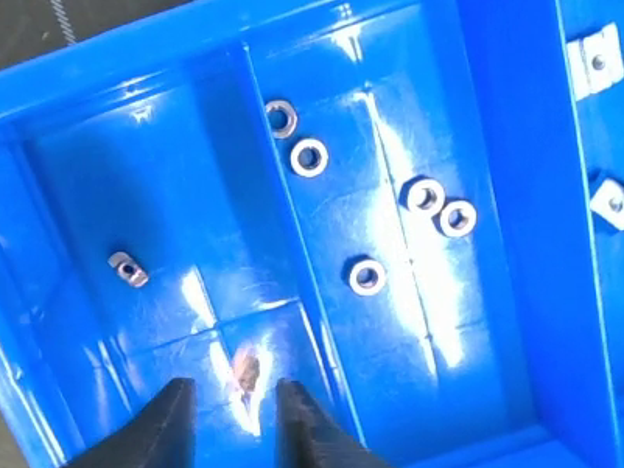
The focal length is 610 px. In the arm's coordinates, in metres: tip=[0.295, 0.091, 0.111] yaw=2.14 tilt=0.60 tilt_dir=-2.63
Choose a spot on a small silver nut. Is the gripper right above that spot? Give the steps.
Small silver nut: at (456, 218)
Spot straight below the gripper: (227, 302)
Offset right in the image ≈ 0.088 m
Offset up in the image ≈ 0.032 m
Image right, in the arm's axes = (cos(yaw), sin(yaw)) = (cos(2.14), sin(2.14)) = (-0.539, 0.842)
Image up, in the arm's axes = (-sin(yaw), cos(yaw)) = (-0.842, -0.539)
Move = offset right × image right + offset up × image up = 0.088 × (-0.539, 0.842) + 0.032 × (-0.842, -0.539) = (-0.074, 0.057) m
Goal = tip + move = (0.295, 0.091) + (-0.074, 0.057) = (0.221, 0.148) m
Distance to move = √((-0.074)² + 0.057²) = 0.093 m
Lined up (within 0.02 m)? 0.093 ≥ 0.02, so no
